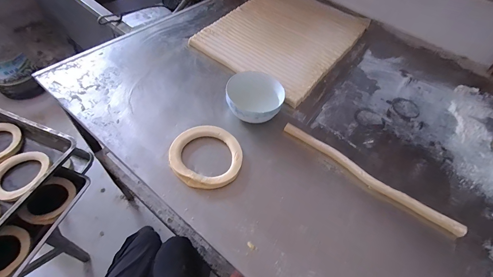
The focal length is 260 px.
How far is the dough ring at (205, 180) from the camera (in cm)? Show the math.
Opposite edges: (168, 156), (242, 156)
Real span ≈ 16.9 cm
Span in pixels = 242 - 168 = 74 px
Distance = focal length × real span / span in pixels = 260 × 16.9 / 74 = 59.4 cm
